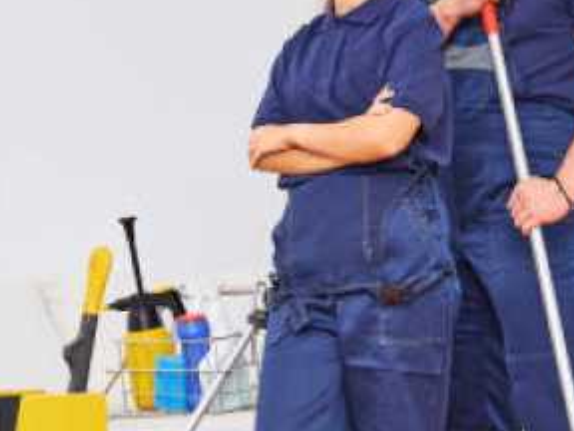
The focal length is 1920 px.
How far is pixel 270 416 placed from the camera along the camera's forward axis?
2960 mm

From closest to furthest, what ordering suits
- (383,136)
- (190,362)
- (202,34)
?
(383,136), (190,362), (202,34)

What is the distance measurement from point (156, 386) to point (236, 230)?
62.5 inches

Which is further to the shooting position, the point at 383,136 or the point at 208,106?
the point at 208,106

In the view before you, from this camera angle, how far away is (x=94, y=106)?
5047 millimetres

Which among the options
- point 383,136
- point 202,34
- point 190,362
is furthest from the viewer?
point 202,34

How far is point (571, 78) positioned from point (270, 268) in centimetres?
216

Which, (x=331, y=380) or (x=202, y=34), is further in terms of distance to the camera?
(x=202, y=34)

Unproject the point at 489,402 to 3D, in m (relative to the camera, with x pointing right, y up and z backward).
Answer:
(0.36, -0.33, -3.38)

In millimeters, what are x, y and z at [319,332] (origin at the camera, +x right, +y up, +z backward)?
(51, -181, -2966)

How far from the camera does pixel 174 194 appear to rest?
522cm

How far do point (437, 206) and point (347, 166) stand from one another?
0.16 metres

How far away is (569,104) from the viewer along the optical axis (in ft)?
10.6

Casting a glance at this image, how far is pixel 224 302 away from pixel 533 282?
1.45 metres

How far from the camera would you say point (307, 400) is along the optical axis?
2.94 m

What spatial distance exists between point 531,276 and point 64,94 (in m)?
2.07

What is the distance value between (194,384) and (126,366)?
0.47ft

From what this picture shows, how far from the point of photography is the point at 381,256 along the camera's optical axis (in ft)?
9.59

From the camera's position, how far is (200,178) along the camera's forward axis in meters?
5.30

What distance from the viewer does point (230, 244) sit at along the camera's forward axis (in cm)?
535

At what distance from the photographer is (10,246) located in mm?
4810

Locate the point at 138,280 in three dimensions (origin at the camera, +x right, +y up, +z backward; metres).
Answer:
(-0.30, -0.13, -3.93)
